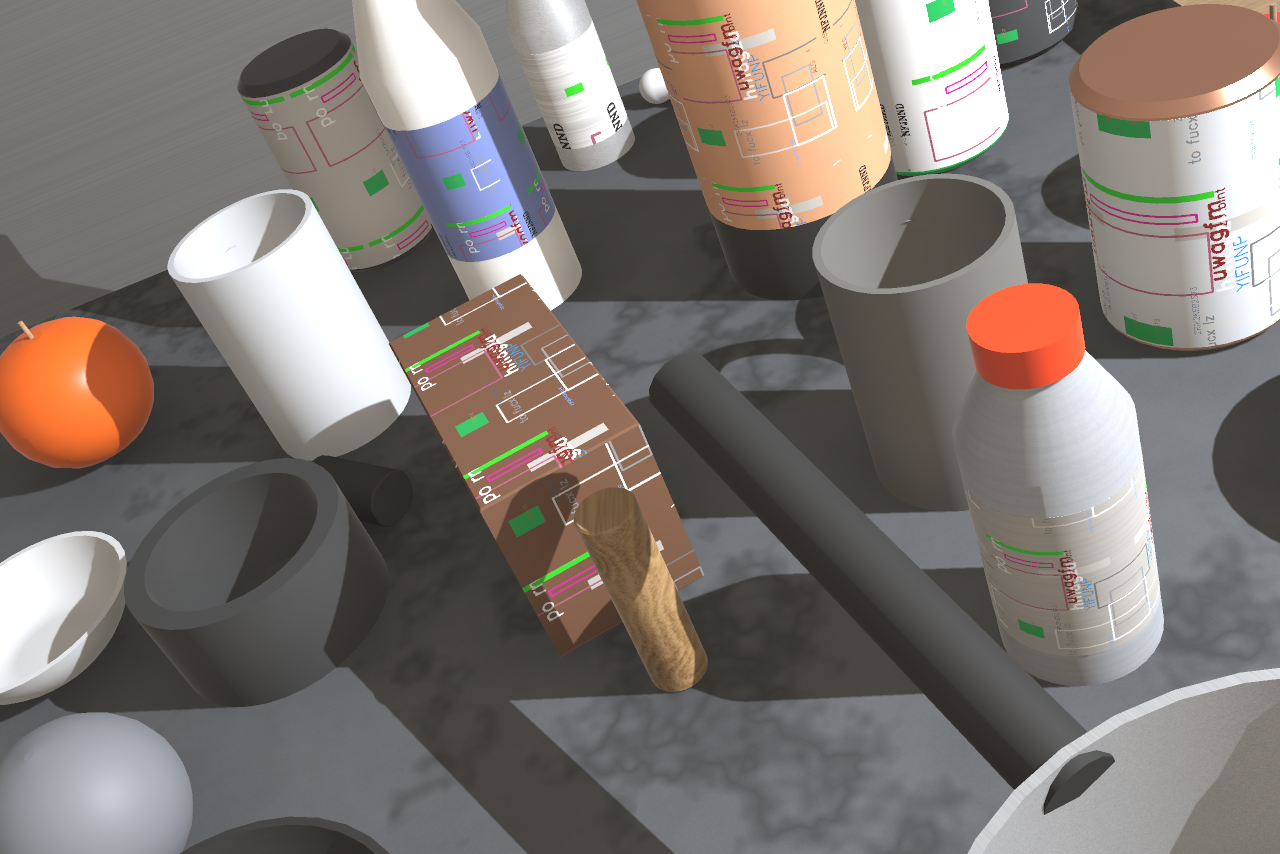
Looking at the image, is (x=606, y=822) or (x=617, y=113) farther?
(x=617, y=113)

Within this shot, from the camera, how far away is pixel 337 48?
0.734 metres

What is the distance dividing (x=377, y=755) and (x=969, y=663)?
0.259 metres

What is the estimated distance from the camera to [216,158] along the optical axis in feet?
3.448

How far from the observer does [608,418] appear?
19.23 inches

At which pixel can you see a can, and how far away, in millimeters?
(1183, 173), 481 millimeters

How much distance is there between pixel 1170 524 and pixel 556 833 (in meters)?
0.232

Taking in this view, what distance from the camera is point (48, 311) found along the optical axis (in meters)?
1.095

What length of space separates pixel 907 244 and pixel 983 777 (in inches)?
7.72

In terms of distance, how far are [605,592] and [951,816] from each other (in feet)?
0.500

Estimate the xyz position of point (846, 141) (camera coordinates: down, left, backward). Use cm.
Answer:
(-12.3, -8.9, -59.9)

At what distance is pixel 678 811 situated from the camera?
453 mm

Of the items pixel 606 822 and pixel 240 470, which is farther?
pixel 240 470

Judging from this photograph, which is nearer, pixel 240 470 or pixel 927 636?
pixel 927 636

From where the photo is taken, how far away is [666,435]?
60.0 centimetres

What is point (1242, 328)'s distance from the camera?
522 mm

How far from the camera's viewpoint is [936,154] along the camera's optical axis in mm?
674

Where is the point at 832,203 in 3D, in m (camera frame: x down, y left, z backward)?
(-0.098, -0.084, -0.611)
